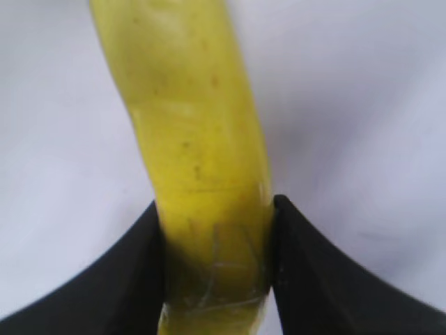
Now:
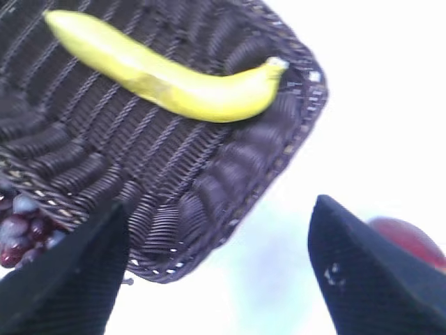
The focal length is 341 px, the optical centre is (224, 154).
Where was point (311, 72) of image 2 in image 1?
out of view
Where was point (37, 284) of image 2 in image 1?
on the gripper
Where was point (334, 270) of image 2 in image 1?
on the gripper
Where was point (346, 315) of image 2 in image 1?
on the gripper
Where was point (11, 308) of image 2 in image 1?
on the gripper
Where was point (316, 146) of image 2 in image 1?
out of view
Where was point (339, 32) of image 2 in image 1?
out of view
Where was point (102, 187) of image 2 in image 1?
out of view
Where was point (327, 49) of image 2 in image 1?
out of view
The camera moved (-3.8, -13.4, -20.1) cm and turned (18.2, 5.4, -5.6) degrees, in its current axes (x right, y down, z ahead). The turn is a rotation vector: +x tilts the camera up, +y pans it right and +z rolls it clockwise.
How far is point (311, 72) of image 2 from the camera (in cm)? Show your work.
Same point in image 1: out of view, so can't triangulate
Depth by eye ≈ 19.4 cm
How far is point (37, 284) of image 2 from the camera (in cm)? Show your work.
Same point in image 1: it moves with the camera, so can't triangulate
Depth by eye ≈ 7.1 cm
